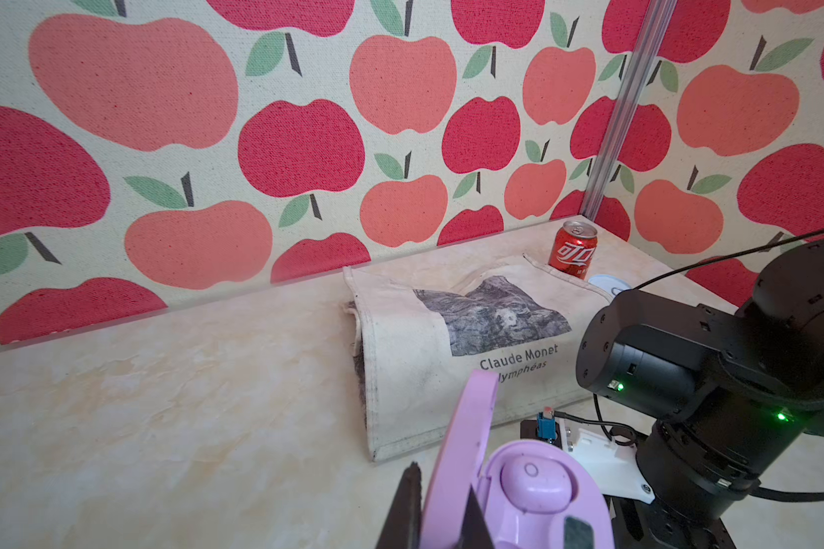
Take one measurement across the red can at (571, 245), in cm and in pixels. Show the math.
Actual size: about 6.1 cm
Edge pixels: (555, 240), (592, 253)
Apparent size = sqrt((592 - 555)^2 + (253 - 240)^2) = 39 px
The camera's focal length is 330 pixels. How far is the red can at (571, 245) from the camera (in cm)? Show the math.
Depth = focal length * actual size / apparent size = 330 * 6.1 / 39 = 51.6 cm
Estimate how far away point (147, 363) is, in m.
0.424
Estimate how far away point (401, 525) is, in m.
0.071
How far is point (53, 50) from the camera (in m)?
0.351
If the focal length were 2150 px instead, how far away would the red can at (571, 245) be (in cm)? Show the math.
Depth = focal length * actual size / apparent size = 2150 * 6.1 / 39 = 336.3 cm
